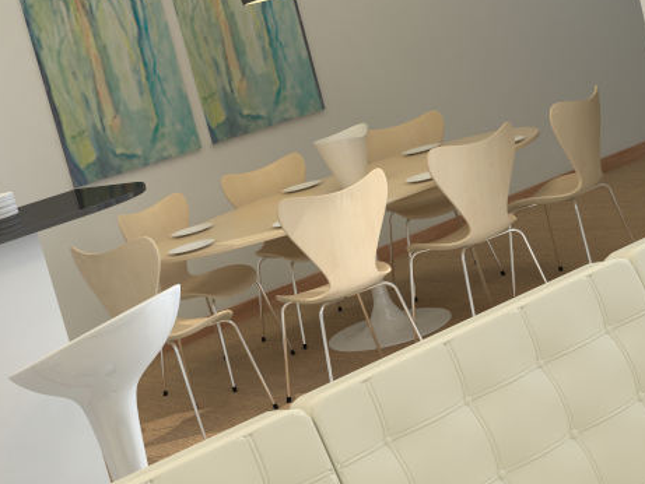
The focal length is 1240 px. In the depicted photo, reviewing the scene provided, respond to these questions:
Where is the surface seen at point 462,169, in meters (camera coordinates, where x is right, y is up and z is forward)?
(0.59, 0.31, 5.27)

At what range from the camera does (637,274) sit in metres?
2.43

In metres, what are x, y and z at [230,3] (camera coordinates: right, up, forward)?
(-0.54, 1.39, 7.16)

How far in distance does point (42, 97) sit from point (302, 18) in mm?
1776

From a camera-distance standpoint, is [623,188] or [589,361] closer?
[589,361]

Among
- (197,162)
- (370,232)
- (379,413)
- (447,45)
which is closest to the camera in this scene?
(379,413)

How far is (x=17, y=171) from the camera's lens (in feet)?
21.1

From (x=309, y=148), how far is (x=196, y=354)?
155 cm

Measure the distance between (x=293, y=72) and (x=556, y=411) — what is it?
5.36 metres

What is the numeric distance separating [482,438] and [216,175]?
5.09 m

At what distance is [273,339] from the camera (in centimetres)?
656

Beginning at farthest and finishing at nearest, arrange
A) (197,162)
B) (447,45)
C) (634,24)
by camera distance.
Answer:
(634,24), (447,45), (197,162)

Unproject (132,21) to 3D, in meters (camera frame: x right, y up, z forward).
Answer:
(-1.06, 1.23, 6.79)

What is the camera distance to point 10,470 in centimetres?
317

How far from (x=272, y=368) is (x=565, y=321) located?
3769mm

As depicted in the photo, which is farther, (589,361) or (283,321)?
(283,321)

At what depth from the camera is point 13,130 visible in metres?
6.41

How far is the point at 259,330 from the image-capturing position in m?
6.84

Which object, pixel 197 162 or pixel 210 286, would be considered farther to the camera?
pixel 197 162

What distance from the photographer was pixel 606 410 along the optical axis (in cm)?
230

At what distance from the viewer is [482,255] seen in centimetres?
727

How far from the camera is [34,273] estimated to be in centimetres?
322

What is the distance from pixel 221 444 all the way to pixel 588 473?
70 cm
